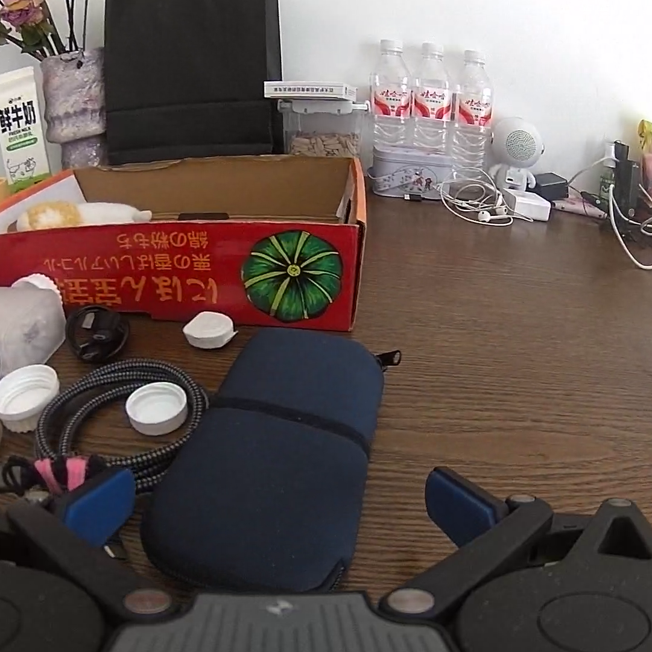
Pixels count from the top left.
The vertical direction in the picture that takes the black paper bag at (x=190, y=67) to the navy zip pouch is down.
Toward the plush toy, the black paper bag at (x=190, y=67) must move in the image in this vertical direction: down.
Horizontal centring requires the plush toy to move toward the right.
If the robot picked up the plush toy, it would carry it to the black paper bag at (x=190, y=67) by moving it to the right in the frame.
Moving the red cardboard box at (x=160, y=275) over to the navy zip pouch requires a horizontal shift in the frame to the right.
The side of the image the white cap at (x=157, y=408) must move toward to reach the navy zip pouch is the right.
